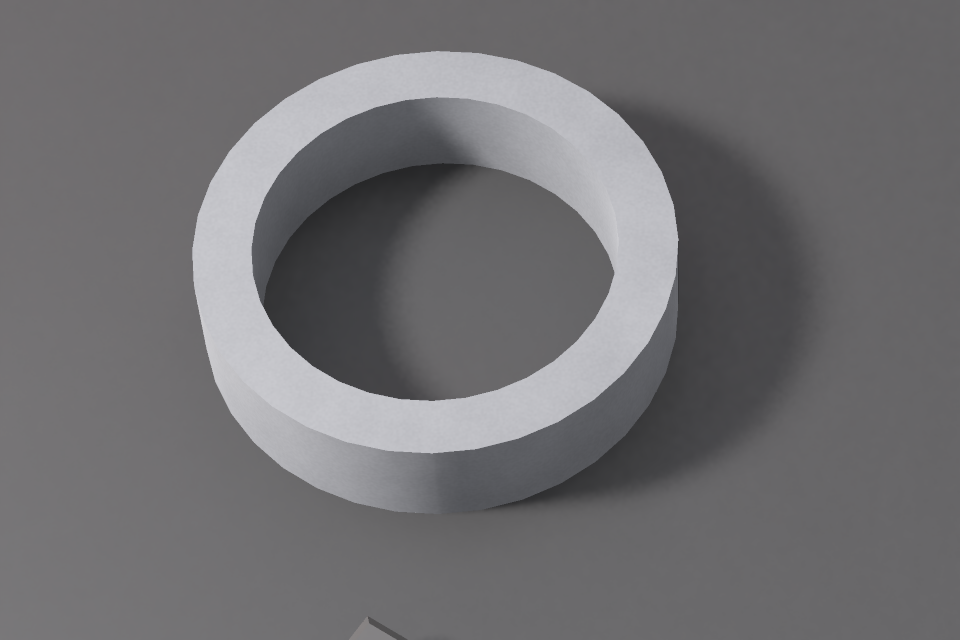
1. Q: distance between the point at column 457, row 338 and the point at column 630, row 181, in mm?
Approx. 50 millimetres.
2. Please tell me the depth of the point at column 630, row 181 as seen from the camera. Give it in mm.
Approx. 756 millimetres.
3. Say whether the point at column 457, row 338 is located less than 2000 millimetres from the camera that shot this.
Yes.
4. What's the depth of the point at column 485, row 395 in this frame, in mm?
Approx. 729 millimetres.
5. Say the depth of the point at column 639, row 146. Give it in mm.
Approx. 761 millimetres.
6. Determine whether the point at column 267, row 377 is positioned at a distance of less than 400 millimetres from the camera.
No.
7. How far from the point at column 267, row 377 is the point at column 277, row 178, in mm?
Approx. 50 millimetres.
